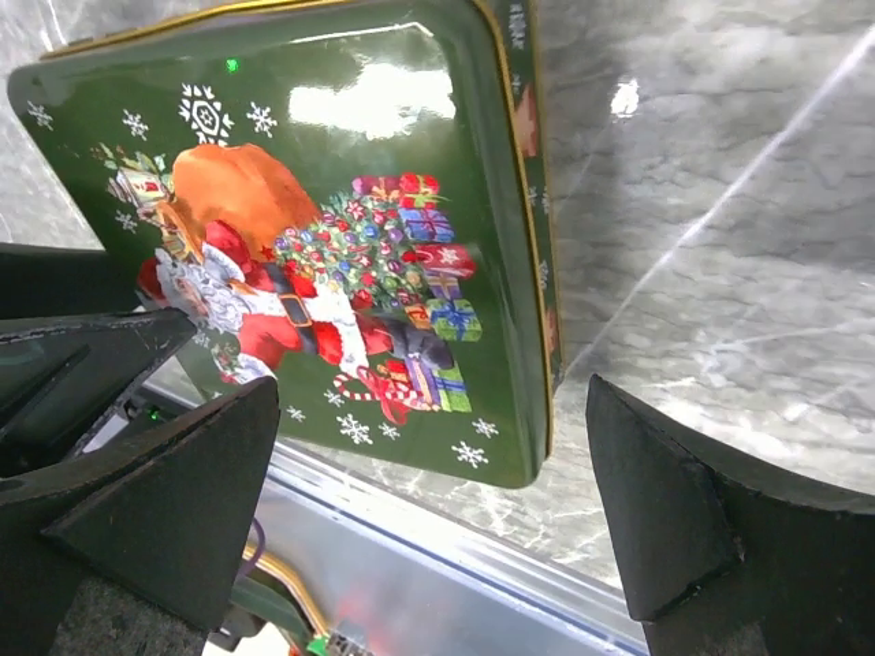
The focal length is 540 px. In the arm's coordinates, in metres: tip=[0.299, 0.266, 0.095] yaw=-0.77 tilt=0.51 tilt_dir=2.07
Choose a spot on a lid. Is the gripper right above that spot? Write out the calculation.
Lid: pixel (298, 174)
Spot straight below the gripper: (464, 343)
Offset right in the image: about -0.049 m
Offset up in the image: about 0.047 m
Image right, in the arm's axes = (cos(yaw), sin(yaw)) = (cos(-0.77), sin(-0.77)) = (0.718, -0.696)
Image up, in the arm's axes = (-sin(yaw), cos(yaw)) = (0.696, 0.718)
Move = offset right * image right + offset up * image up = -0.049 * (0.718, -0.696) + 0.047 * (0.696, 0.718) = (-0.002, 0.068) m
New position = tip + move = (0.299, 0.266) + (-0.002, 0.068) = (0.297, 0.334) m
Length of the move = sqrt((-0.002)^2 + 0.068^2) = 0.068 m
Lined up (within 0.02 m)? 0.068 >= 0.02, so no
